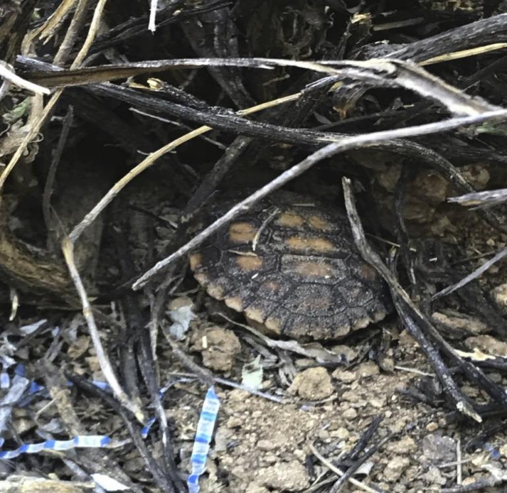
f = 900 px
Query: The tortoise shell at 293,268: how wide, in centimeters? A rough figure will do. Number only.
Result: 4
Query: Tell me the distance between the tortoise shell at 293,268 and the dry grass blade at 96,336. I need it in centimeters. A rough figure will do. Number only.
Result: 9
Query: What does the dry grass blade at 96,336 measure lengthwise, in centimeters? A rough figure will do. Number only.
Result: 4
